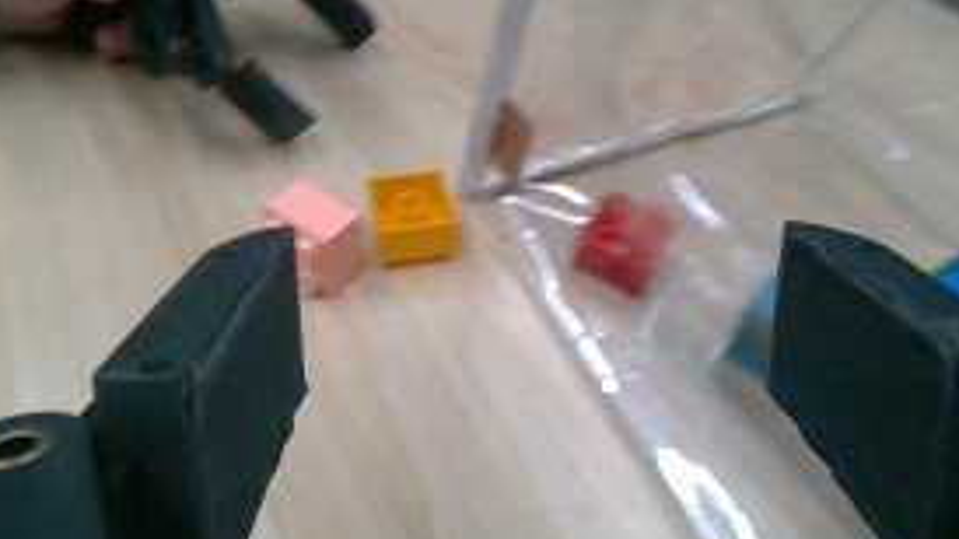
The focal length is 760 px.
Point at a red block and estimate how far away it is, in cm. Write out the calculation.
Position in the image: (628, 232)
Endpoints: (605, 278), (642, 203)
Span in pixels = √((642 - 605)² + (278 - 203)²) = 84 px
Real span ≈ 3.5 cm
Distance = focal length × real span / span in pixels = 760 × 3.5 / 84 = 31.7 cm
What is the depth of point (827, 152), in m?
0.383
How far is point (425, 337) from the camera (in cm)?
28.3
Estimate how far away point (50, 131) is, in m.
0.349
